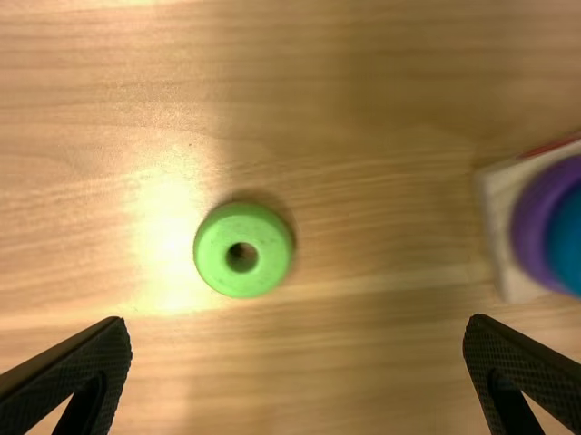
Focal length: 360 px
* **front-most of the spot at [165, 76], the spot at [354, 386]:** The spot at [165, 76]
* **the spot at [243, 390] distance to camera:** 234 millimetres
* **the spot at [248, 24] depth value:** 172 millimetres
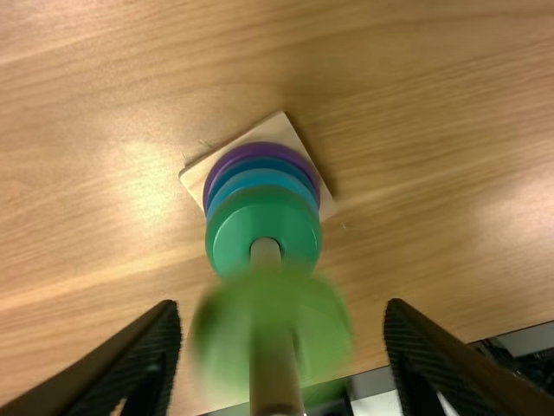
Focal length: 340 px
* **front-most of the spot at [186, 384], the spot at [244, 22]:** The spot at [244, 22]
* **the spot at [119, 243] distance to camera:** 263 millimetres
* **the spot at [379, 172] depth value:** 261 millimetres
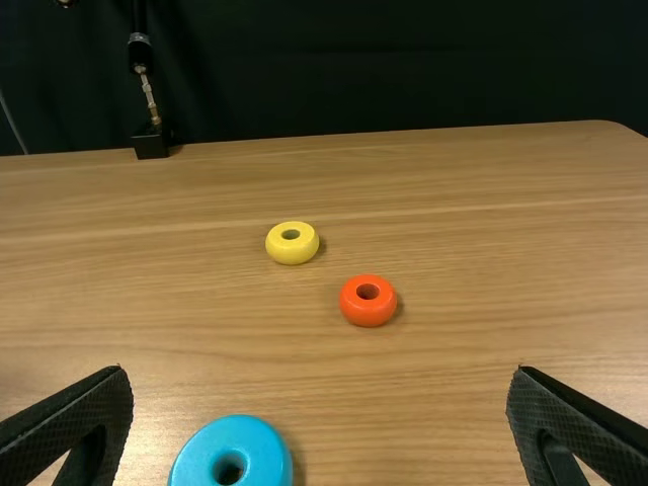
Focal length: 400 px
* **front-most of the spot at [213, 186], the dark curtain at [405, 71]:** The spot at [213, 186]
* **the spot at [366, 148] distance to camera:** 556 millimetres
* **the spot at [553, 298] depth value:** 306 millimetres
